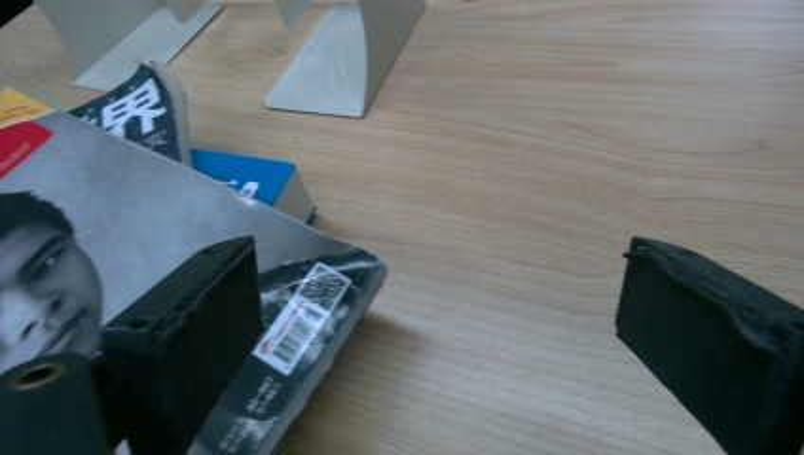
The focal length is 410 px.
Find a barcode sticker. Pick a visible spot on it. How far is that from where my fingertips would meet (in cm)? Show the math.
Where the fingertips would meet: at (433, 251), depth ≈ 11.2 cm
Barcode sticker: at (279, 349), depth ≈ 13.7 cm
Ahead = object depth − fingertip depth = 13.7 − 11.2 = 2.5 cm
Right of the fingertips ≈ -4.9 cm
Down from the fingertips ≈ 3.4 cm
Total distance = √(ahead² + right² + down²) = √(2.5² + (-4.9)² + 3.4²) = 6.5 cm
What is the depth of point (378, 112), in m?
0.274
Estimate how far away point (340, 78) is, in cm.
30.1
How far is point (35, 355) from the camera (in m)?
0.154
